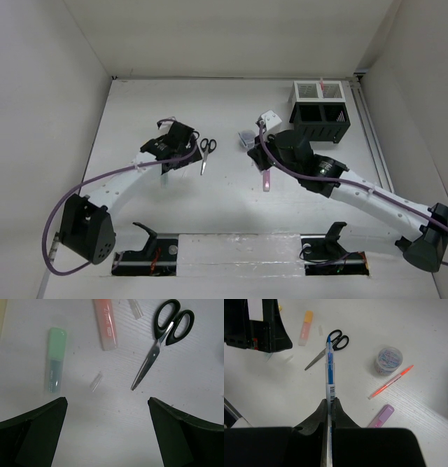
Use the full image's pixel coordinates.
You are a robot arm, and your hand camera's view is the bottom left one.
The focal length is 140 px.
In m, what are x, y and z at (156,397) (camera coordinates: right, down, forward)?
(0.083, 0.023, 0.259)

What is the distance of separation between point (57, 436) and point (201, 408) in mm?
278

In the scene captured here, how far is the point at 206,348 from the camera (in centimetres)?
24.2

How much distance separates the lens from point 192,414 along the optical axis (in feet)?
0.922

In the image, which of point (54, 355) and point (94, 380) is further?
point (94, 380)

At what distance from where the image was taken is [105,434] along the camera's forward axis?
270 millimetres

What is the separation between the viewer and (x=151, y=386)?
0.251 meters

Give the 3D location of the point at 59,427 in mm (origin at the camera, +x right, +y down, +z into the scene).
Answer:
(-51, 40, 130)

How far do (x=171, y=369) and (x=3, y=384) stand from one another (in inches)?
11.15

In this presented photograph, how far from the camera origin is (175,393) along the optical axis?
10.30 inches

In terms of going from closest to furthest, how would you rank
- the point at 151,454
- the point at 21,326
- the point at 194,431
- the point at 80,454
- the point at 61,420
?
1. the point at 194,431
2. the point at 61,420
3. the point at 21,326
4. the point at 80,454
5. the point at 151,454

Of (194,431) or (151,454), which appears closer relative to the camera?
(194,431)

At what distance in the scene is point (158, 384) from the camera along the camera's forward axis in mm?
252

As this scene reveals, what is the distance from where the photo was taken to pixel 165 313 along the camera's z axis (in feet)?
0.704

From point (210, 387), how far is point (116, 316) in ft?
0.732

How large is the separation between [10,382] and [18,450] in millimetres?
189

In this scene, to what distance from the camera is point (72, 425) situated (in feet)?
0.839
